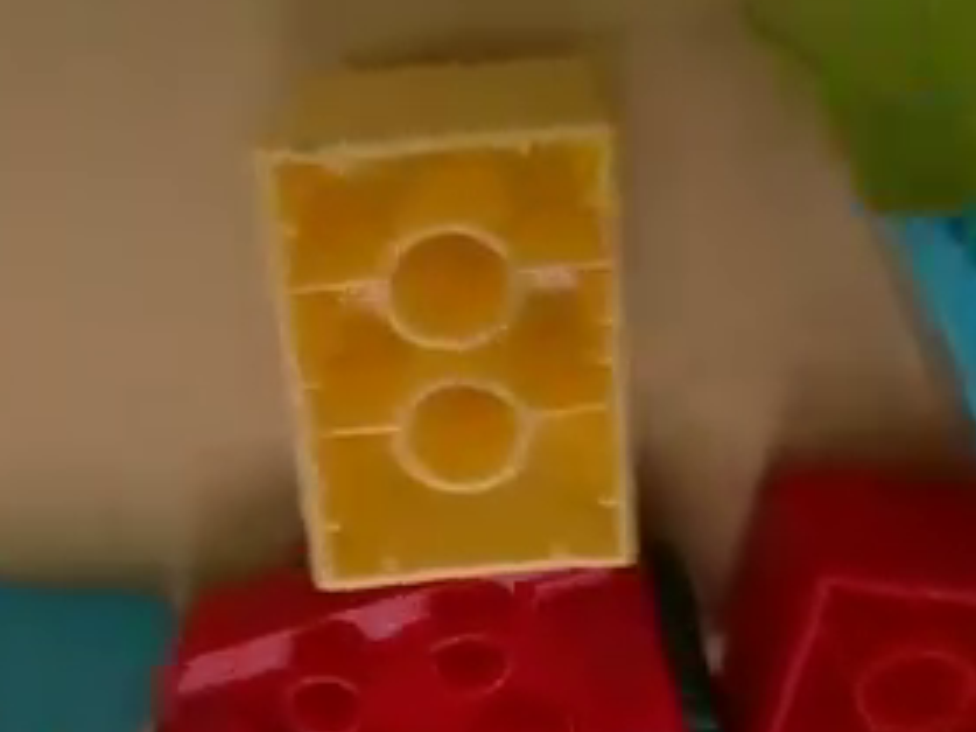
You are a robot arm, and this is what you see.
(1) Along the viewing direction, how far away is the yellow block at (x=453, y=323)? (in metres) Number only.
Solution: 0.131
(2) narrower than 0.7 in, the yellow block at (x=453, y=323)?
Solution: No
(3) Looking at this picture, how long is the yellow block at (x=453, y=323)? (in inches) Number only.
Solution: 2.0
